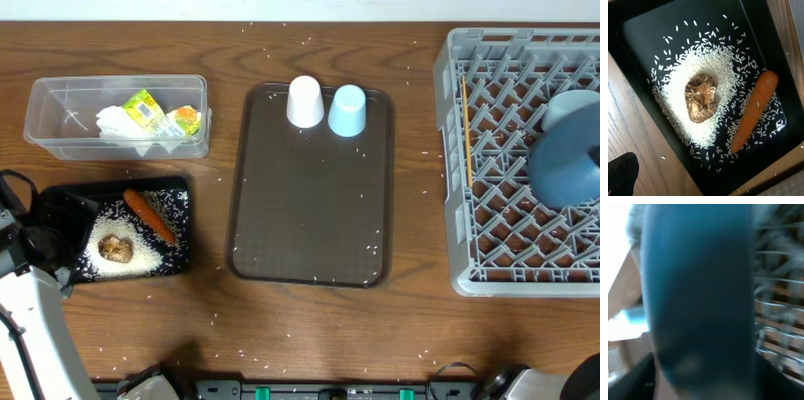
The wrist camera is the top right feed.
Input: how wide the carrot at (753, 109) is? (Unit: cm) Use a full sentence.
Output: Side to side, the width of the carrot at (753, 109) is about 2.5 cm.
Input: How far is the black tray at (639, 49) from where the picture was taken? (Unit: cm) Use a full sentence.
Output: The distance from the camera to the black tray at (639, 49) is 21.6 cm.
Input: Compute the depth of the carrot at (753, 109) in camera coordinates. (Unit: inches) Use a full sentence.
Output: From the lens, the carrot at (753, 109) is about 10.0 in away.
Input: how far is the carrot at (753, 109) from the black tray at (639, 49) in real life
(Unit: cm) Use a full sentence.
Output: The 3D distance between the black tray at (639, 49) and the carrot at (753, 109) comes to 16.9 cm.
